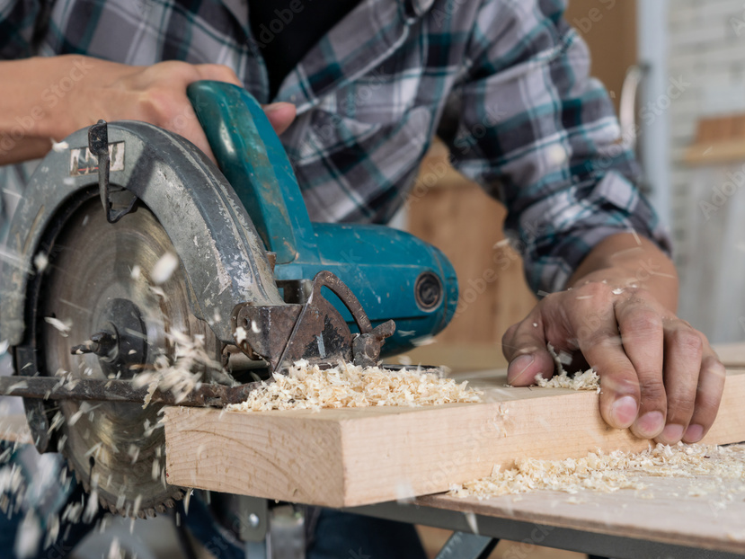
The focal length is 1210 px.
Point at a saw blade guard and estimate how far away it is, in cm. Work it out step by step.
Location: (173, 208)
Edges: (20, 202), (260, 240)
Apparent size = sqrt((260 - 20)^2 + (240 - 202)^2) = 243 px
True size ≈ 13.9 cm
Depth = focal length * true size / apparent size = 1210 * 13.9 / 243 = 69.2 cm
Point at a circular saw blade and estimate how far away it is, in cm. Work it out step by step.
Location: (84, 312)
Edges: (94, 199), (124, 514)
Apparent size = sqrt((124 - 94)^2 + (514 - 199)^2) = 316 px
True size ≈ 19.2 cm
Depth = focal length * true size / apparent size = 1210 * 19.2 / 316 = 73.5 cm
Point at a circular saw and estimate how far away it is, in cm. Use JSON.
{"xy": [186, 289], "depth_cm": 69.0}
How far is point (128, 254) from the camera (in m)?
0.724
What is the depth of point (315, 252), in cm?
72.9
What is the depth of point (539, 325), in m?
0.802
